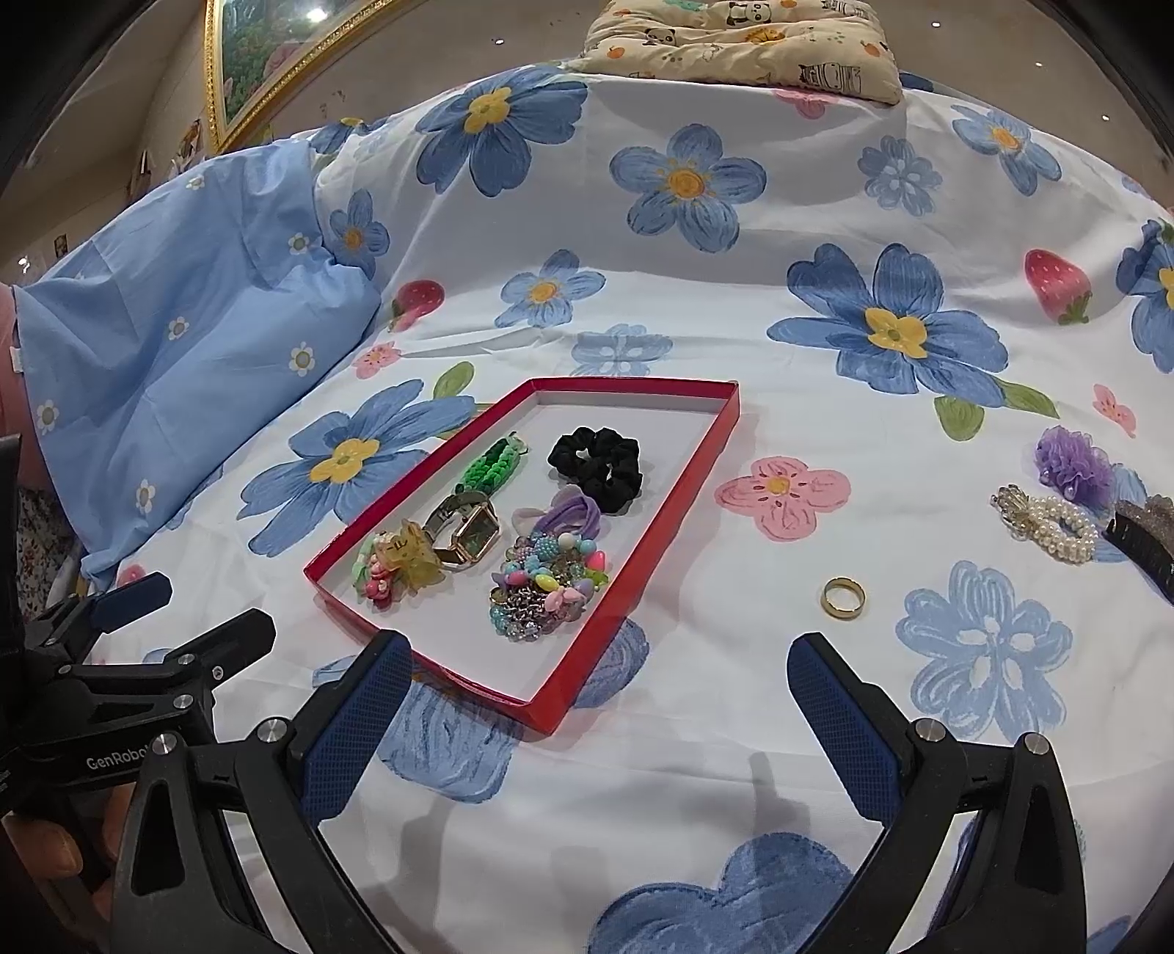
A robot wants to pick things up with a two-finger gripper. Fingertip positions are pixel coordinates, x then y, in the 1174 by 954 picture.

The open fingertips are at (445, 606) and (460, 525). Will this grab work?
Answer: No

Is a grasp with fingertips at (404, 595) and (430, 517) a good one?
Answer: Yes

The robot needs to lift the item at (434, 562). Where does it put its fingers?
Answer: [[409, 588], [426, 522]]

